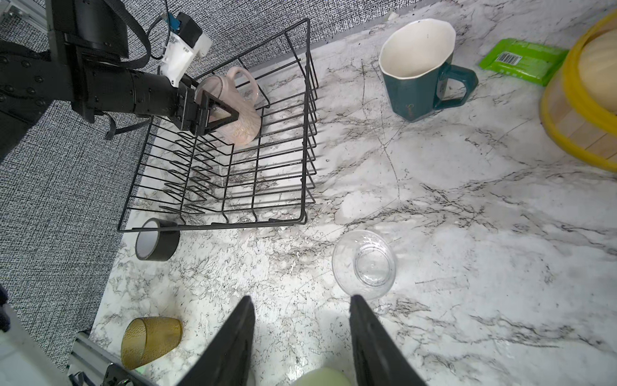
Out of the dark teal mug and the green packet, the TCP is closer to the dark teal mug.
